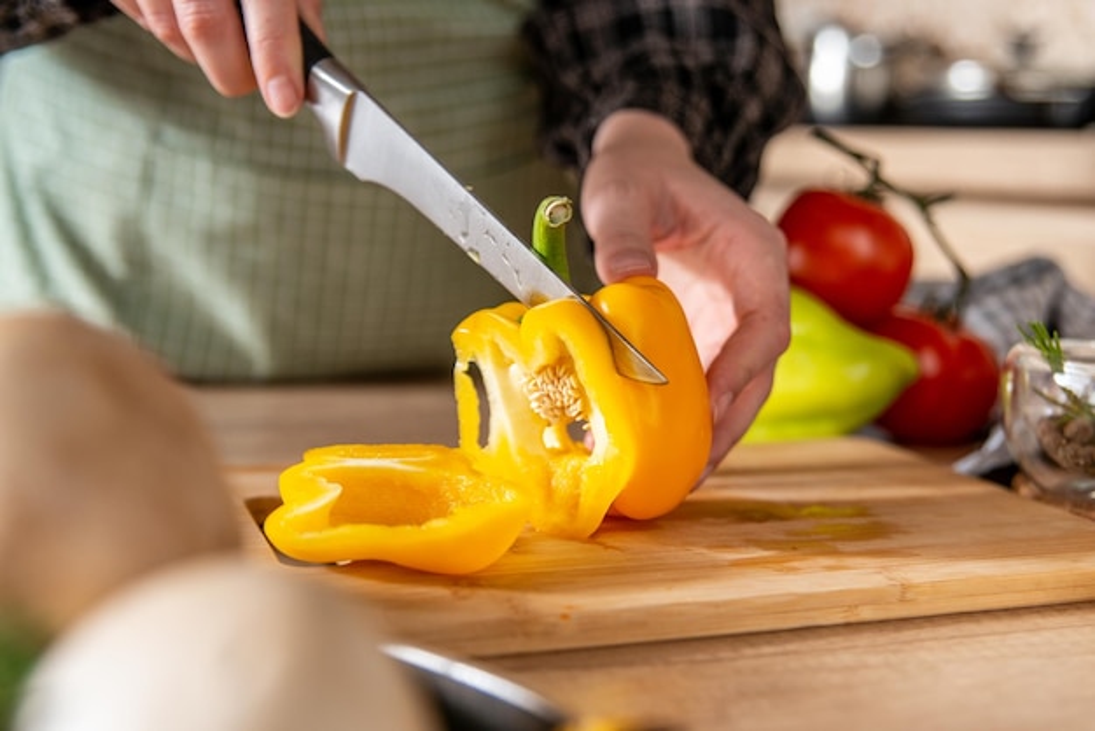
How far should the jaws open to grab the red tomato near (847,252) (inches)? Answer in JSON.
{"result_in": 2.6}
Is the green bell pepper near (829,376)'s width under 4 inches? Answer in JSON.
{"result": true}
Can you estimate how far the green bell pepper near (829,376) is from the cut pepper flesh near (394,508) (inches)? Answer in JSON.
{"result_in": 10.5}
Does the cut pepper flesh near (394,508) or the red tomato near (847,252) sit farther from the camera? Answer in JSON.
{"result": "red tomato"}
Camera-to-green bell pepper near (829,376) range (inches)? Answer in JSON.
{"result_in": 36.5}
